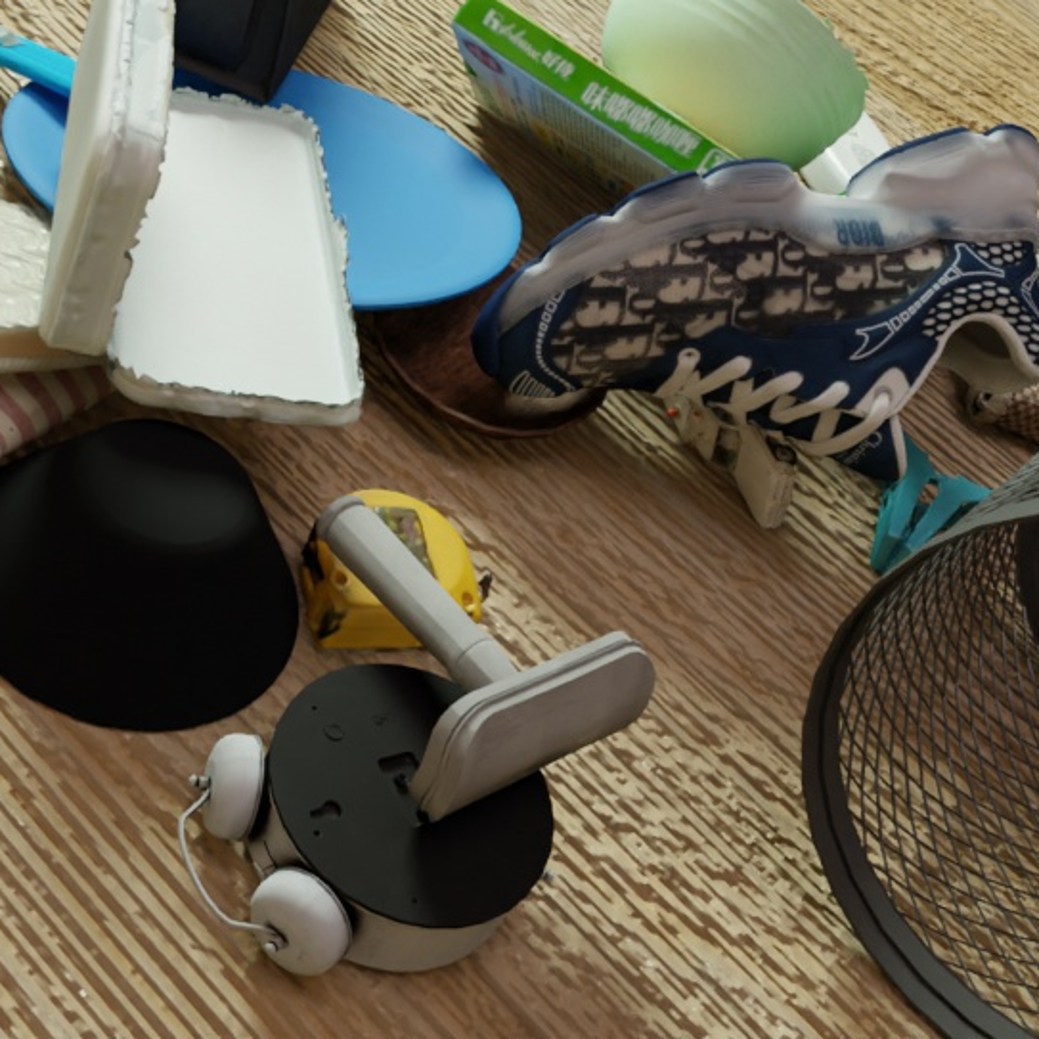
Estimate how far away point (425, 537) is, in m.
0.623
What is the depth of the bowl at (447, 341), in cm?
75.0
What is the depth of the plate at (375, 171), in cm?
76.1
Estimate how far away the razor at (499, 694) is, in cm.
57.2
